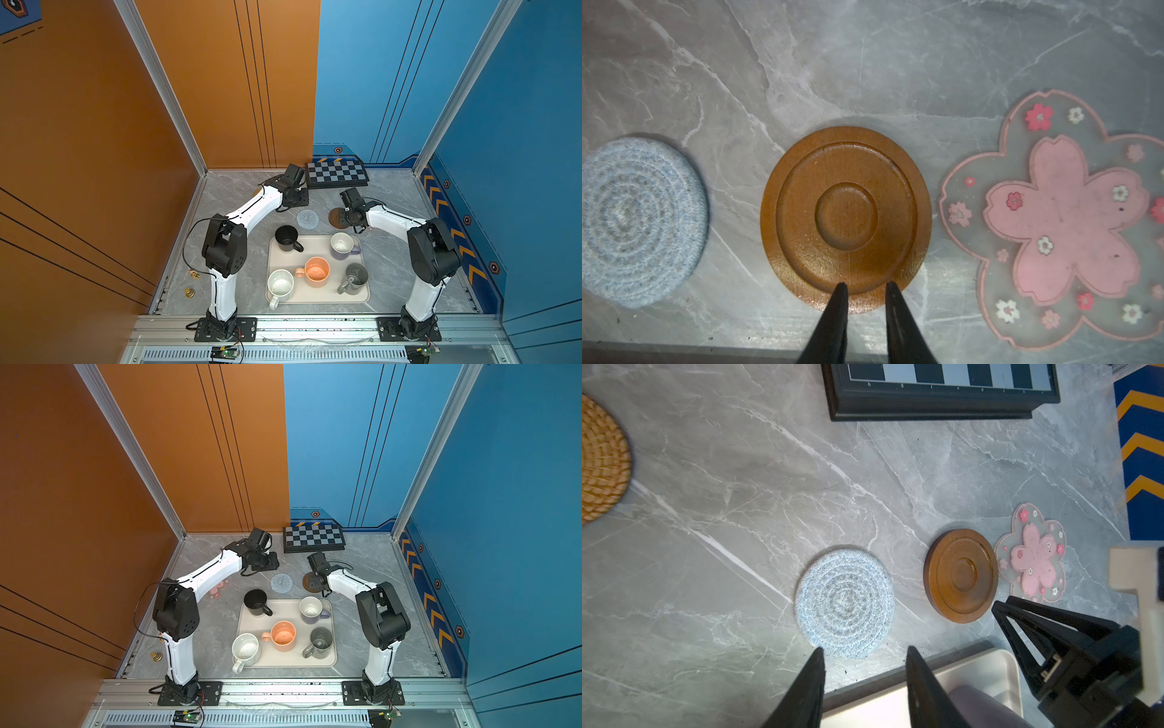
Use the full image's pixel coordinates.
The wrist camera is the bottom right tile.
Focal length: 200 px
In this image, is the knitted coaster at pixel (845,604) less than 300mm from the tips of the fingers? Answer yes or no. Yes
